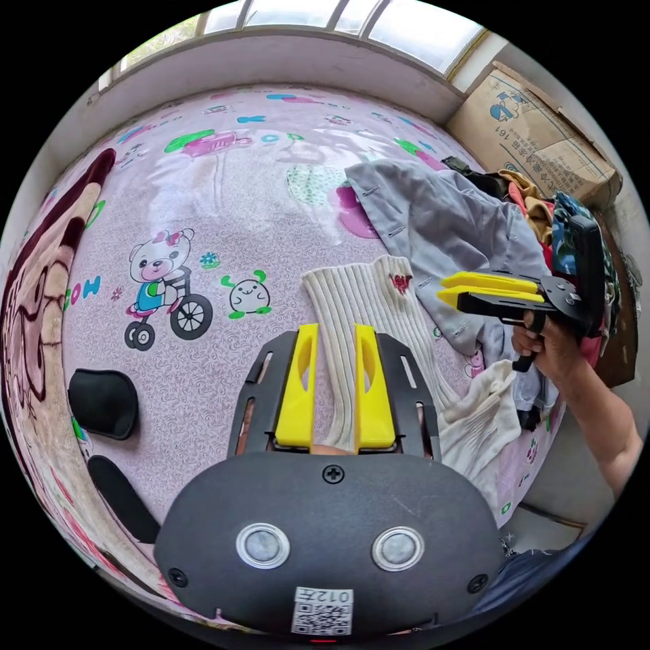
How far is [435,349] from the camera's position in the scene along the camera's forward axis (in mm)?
264

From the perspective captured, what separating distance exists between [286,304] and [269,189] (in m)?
0.216

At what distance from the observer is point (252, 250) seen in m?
0.232

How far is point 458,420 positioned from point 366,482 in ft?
0.894

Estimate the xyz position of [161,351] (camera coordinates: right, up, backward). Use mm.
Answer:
(-198, -26, -176)

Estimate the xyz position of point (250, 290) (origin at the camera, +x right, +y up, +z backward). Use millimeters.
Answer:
(-94, 48, -219)

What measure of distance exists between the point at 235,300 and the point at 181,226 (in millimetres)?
166

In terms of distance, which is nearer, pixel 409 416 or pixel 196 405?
pixel 409 416

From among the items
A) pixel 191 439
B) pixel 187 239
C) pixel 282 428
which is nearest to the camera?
pixel 282 428

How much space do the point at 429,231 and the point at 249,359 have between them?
390mm

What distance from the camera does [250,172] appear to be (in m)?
0.266

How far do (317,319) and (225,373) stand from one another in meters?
0.125

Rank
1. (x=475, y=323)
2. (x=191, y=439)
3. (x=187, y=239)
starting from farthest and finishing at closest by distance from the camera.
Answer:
(x=475, y=323) > (x=187, y=239) > (x=191, y=439)

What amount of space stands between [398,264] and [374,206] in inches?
4.93

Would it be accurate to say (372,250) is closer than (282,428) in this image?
No

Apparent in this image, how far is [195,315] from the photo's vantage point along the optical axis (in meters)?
0.196

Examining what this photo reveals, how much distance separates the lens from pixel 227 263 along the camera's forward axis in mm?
220

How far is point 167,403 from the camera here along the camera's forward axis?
0.165 meters

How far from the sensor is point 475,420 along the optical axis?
0.227 metres

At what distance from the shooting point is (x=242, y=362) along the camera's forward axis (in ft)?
0.651

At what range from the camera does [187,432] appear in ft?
0.539

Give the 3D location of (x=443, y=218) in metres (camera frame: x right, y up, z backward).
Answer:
(0.237, 0.225, -0.304)

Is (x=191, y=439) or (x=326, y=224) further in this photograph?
(x=326, y=224)
